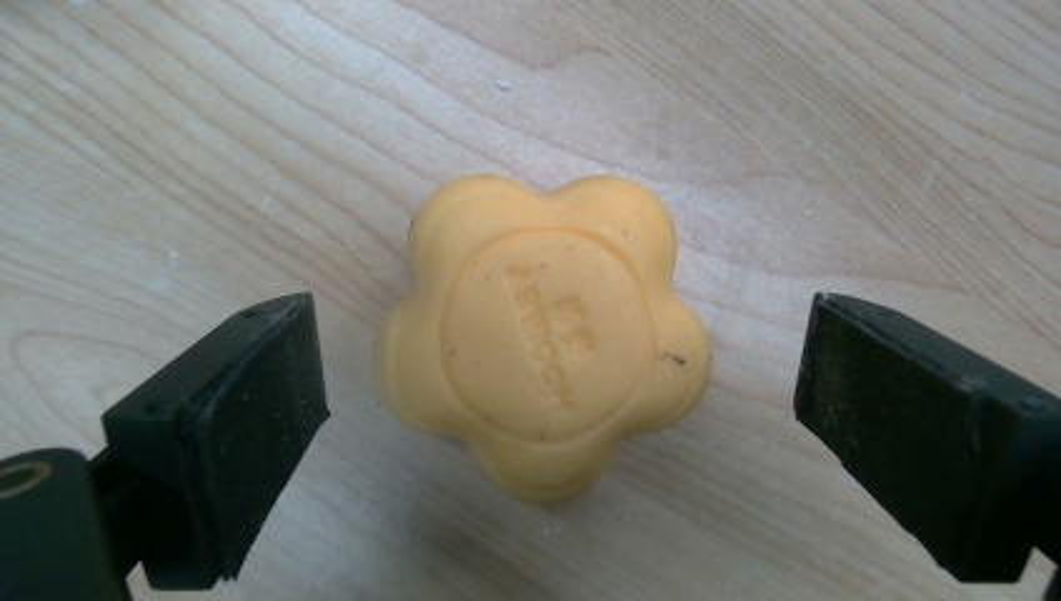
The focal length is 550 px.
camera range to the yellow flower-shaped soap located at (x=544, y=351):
10 cm
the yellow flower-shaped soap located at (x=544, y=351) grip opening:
6 cm
